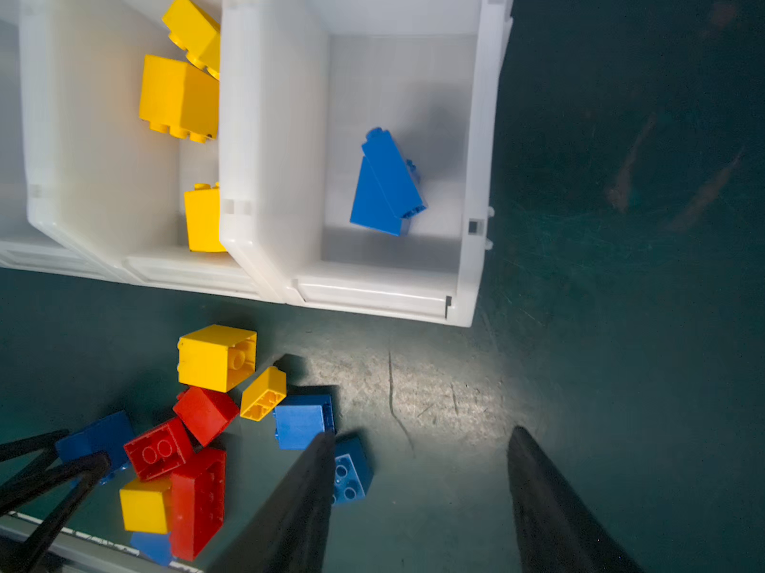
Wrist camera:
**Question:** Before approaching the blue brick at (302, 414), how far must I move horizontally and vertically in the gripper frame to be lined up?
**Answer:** 79 millimeters left / 109 millimeters down

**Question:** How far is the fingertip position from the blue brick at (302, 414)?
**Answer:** 170 millimeters

